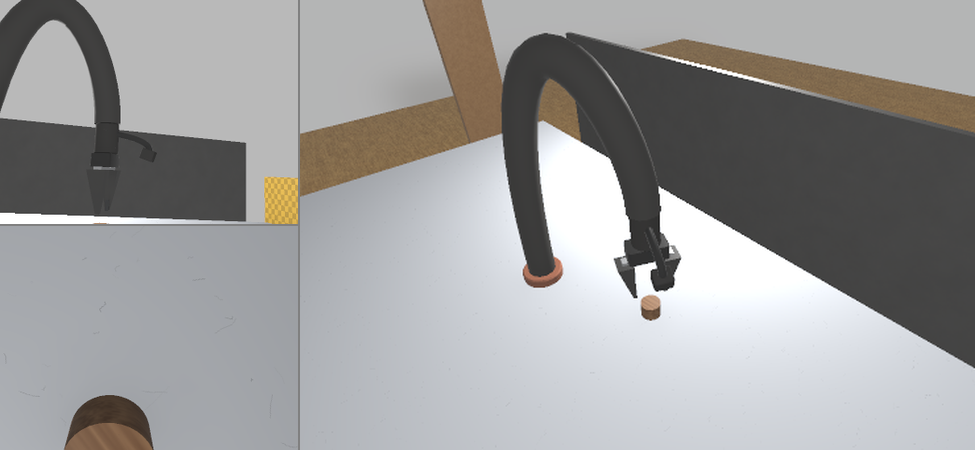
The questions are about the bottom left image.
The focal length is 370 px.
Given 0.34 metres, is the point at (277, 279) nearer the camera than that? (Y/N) Y
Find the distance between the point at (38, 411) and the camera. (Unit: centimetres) Around 17.9 centimetres
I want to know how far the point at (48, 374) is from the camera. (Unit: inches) Around 6.9 inches
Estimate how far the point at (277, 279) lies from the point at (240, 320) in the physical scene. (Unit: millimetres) Around 23 millimetres
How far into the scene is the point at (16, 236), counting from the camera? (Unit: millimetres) Around 160 millimetres
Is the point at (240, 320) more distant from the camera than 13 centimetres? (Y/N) Y
